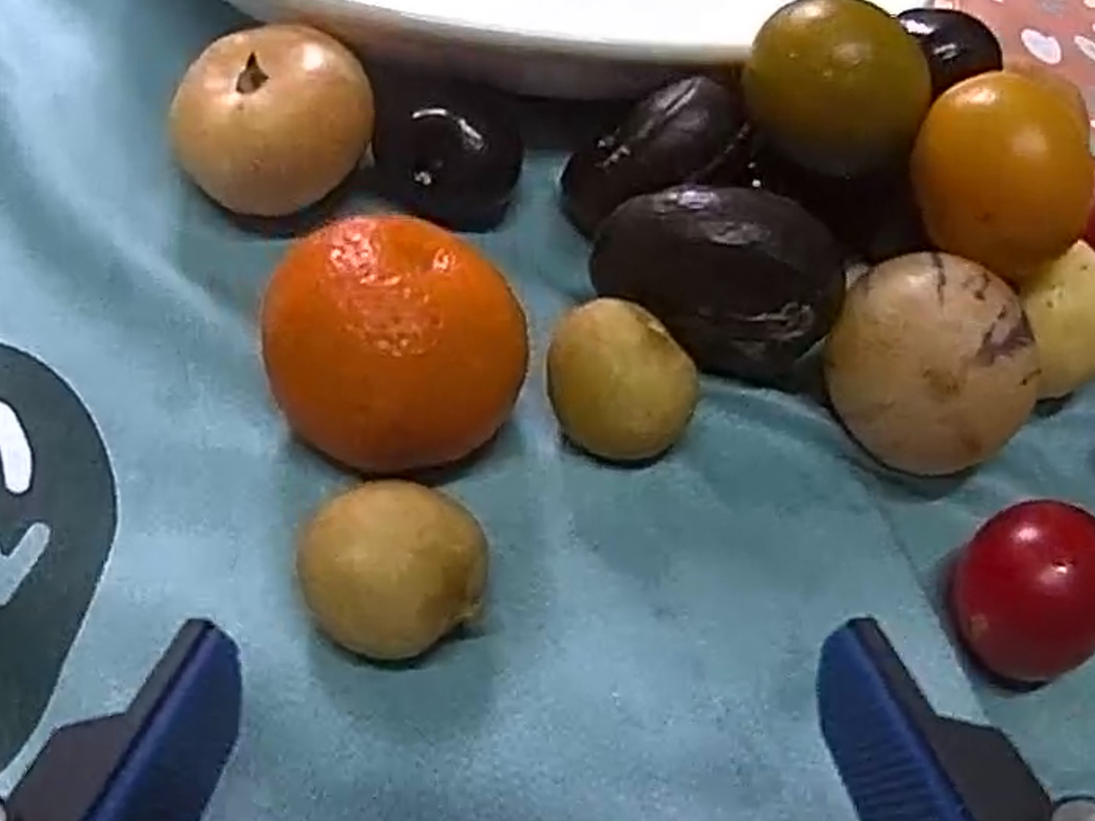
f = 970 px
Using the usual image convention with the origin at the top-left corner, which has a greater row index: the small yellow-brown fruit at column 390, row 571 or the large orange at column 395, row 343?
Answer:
The small yellow-brown fruit.
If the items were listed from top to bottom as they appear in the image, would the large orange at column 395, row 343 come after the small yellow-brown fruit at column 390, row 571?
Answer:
No.
